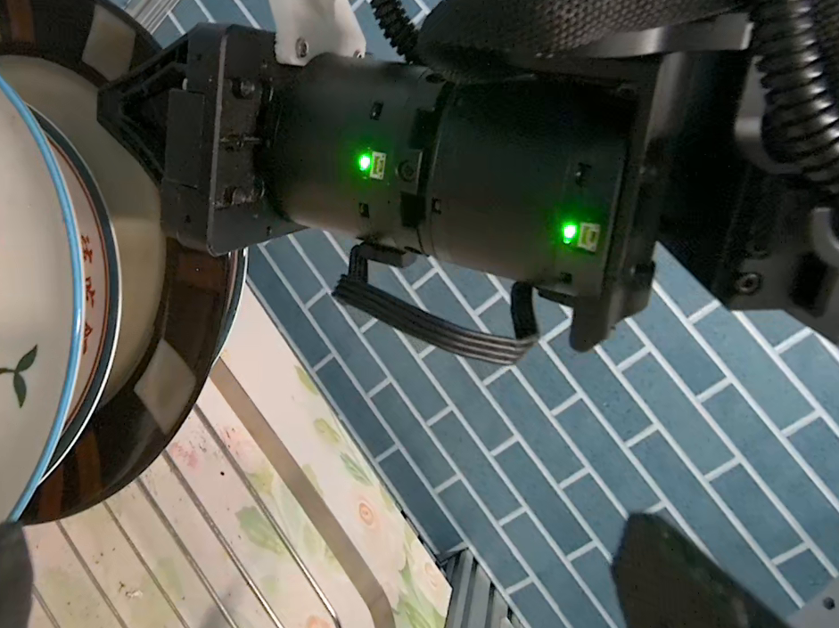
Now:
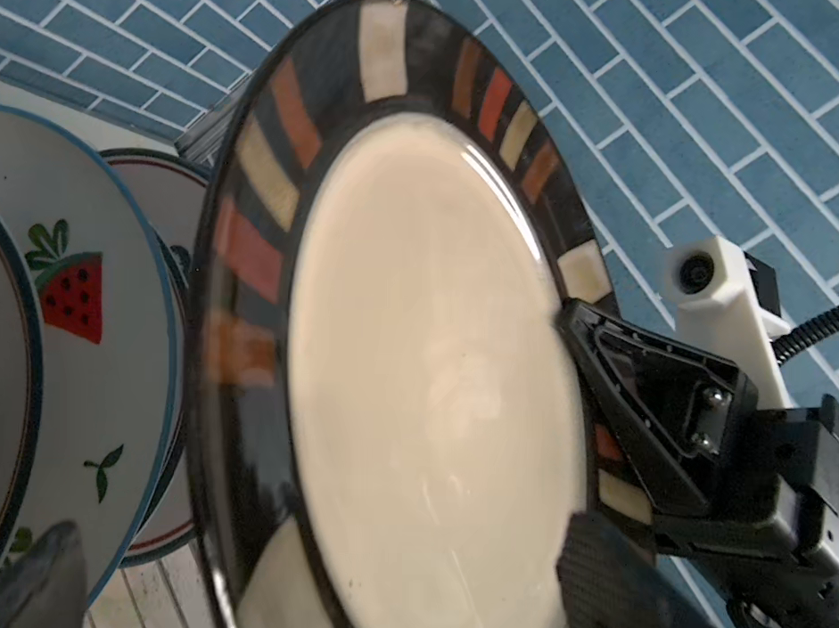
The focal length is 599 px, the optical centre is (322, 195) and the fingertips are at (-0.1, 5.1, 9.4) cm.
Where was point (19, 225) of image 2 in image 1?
out of view
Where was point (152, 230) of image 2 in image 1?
[34, 115]
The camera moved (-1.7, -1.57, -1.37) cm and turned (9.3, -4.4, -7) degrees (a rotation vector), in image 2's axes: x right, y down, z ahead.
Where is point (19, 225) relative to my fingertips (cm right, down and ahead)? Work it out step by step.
Same point in image 1: out of view, so can't triangulate
Depth by eye: about 24.4 cm
Right of the camera = (x - centre x) * depth / focal length = (19 - 322) * 24.4 / 599 = -12.3 cm
Down from the camera = (y - centre y) * depth / focal length = (225 - 195) * 24.4 / 599 = 1.2 cm
From the fingertips = (right, down, depth) - fingertips = (-12.3, 1.2, 24.4) - (-0.1, 5.1, 9.4) = (-12.2, -3.9, 15.0) cm
Between the fingers? no
